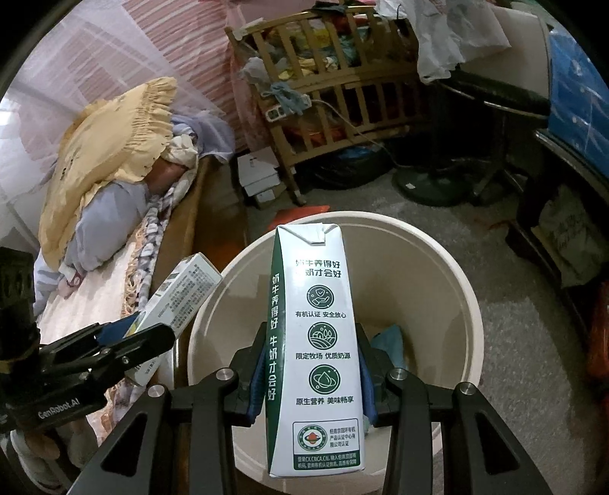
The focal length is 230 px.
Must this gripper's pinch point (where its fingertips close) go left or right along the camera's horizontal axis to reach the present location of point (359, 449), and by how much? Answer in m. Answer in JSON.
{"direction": "right", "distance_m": 0.019}

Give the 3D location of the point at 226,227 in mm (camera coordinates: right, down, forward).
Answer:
(-215, -116, 604)

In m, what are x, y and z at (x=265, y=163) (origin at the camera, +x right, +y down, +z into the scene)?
(-0.197, -0.512, 1.038)

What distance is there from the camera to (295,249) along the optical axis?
11.4 centimetres

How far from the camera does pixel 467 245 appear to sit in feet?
2.237

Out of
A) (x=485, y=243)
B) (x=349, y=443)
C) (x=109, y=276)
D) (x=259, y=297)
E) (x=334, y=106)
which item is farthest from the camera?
(x=334, y=106)

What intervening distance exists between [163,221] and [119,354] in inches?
14.71

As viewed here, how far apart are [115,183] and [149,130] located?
13.6 centimetres

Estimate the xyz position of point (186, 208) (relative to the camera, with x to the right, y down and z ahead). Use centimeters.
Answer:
(-23.8, -12.2, 41.3)

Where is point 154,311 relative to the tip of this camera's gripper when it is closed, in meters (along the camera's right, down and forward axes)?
(-0.101, -0.009, 0.001)

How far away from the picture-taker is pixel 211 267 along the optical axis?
0.536ft

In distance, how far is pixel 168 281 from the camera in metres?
0.149

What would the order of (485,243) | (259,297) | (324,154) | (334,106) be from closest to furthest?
1. (259,297)
2. (485,243)
3. (334,106)
4. (324,154)

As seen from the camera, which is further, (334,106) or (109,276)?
(334,106)

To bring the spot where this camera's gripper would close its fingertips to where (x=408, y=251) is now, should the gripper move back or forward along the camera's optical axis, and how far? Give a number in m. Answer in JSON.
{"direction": "forward", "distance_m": 0.091}

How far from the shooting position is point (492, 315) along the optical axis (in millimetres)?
523

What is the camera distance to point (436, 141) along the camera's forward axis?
740 millimetres

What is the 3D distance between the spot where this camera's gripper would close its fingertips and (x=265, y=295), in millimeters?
174

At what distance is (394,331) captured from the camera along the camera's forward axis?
0.354 metres

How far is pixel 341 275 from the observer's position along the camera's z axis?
11.0 cm

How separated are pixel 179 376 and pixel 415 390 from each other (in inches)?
8.70

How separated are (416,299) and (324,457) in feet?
0.740

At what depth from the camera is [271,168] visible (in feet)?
3.255

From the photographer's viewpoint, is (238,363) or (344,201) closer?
(238,363)

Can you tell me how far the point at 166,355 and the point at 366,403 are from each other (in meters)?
0.225

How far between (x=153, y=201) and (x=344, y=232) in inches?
16.32

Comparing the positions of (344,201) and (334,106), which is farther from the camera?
(344,201)
